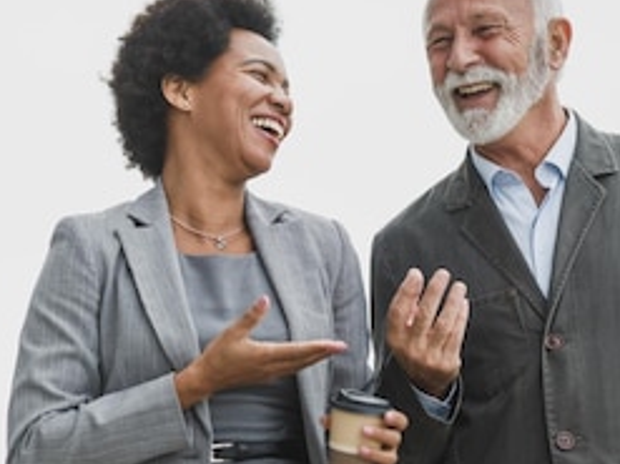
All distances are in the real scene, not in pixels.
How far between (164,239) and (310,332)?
31cm

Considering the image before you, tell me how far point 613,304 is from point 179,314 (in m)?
0.74

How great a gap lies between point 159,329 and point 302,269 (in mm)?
295

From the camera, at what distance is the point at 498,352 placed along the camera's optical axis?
4.02 meters

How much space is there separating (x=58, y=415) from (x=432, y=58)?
3.04 feet

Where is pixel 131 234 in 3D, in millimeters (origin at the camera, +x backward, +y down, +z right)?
(-4102, 4, -315)

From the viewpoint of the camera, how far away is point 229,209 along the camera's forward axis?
419 cm

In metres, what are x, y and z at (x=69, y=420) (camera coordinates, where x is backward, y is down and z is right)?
(-3.88, 0.32, -0.40)

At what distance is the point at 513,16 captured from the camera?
409 cm

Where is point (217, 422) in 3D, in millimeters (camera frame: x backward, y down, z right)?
(-3975, 327, -159)

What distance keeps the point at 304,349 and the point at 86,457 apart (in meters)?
0.45

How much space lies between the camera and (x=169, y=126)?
429 centimetres

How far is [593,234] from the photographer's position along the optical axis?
405 cm

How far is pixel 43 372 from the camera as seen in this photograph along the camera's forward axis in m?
3.98

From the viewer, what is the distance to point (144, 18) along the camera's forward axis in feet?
14.1

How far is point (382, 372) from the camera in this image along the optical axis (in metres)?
4.01

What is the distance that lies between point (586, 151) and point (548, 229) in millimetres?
163

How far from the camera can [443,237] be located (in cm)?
415
